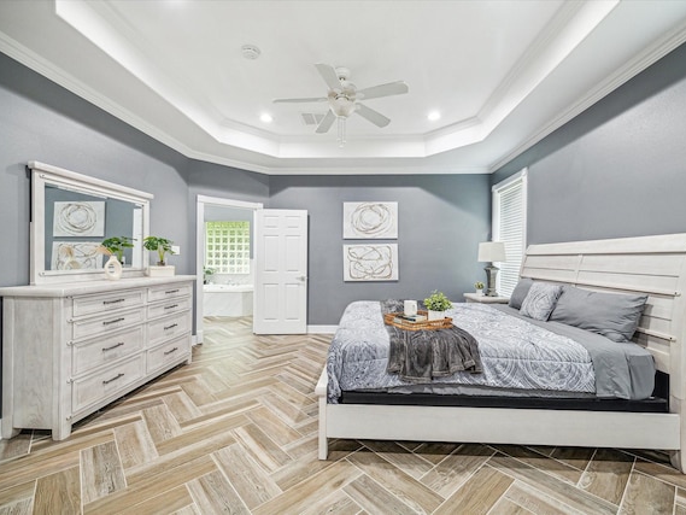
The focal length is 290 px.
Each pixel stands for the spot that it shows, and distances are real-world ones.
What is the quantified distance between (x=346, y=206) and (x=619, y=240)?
11.3 ft

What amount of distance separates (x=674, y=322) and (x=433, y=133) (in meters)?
3.32

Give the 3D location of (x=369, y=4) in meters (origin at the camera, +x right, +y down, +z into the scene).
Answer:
(0.19, -1.74, 2.02)

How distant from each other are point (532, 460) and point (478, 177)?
4.02 metres

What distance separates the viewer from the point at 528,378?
5.64 feet

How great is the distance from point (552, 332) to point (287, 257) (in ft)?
11.9

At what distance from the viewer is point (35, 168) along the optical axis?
2289 mm

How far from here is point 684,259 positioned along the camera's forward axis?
167 centimetres

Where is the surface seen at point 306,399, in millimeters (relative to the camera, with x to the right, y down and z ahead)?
(-306, 1240, 2585)

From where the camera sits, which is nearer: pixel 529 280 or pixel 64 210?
pixel 64 210

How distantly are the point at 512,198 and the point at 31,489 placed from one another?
5.18m

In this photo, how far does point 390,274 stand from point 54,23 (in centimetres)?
425

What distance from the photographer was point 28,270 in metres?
2.28

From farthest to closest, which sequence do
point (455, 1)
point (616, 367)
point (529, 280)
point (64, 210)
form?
point (529, 280) > point (64, 210) > point (455, 1) > point (616, 367)

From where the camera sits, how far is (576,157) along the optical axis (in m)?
2.72

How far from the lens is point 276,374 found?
124 inches

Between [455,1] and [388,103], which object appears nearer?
[455,1]

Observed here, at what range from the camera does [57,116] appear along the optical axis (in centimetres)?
250

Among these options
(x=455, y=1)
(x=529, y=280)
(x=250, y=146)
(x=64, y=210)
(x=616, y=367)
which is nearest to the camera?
(x=616, y=367)

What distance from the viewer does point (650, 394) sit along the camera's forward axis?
1660mm

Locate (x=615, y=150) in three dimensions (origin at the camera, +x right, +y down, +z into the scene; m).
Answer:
(2.22, -0.87, 2.29)

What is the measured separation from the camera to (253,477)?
5.58 feet

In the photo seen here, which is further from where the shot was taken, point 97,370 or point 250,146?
point 250,146
